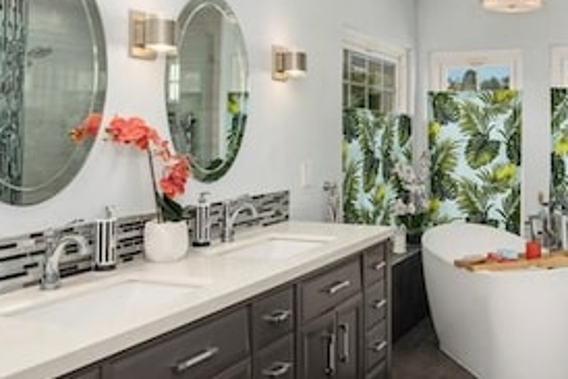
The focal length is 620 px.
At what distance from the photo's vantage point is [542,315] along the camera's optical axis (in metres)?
2.95

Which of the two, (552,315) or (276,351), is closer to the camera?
(276,351)

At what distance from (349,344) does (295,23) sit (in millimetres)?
1717

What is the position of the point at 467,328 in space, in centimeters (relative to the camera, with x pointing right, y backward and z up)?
(103, -342, -78)

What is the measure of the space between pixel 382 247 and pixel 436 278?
3.11 feet

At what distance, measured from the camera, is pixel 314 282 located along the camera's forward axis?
7.57ft

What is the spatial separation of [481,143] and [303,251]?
8.65 feet

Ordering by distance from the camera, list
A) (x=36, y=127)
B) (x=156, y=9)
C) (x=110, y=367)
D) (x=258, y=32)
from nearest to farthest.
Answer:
(x=110, y=367) → (x=36, y=127) → (x=156, y=9) → (x=258, y=32)

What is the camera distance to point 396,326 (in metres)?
4.07

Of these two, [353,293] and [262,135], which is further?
[262,135]

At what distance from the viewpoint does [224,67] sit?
2862 millimetres

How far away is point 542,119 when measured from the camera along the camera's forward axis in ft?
14.6

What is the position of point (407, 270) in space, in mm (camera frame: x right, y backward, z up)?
(843, -4188, -550)

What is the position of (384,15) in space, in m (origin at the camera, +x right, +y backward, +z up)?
(0.72, -4.33, 1.24)

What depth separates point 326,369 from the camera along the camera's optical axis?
2405mm

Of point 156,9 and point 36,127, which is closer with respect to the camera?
point 36,127

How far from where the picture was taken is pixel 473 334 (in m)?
3.37

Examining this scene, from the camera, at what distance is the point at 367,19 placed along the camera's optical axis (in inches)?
162

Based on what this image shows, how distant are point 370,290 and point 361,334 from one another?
185mm

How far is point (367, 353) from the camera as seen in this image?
8.97 feet

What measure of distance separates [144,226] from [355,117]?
6.56 ft

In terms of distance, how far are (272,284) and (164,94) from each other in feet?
3.06

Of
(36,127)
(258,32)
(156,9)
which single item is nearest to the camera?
(36,127)
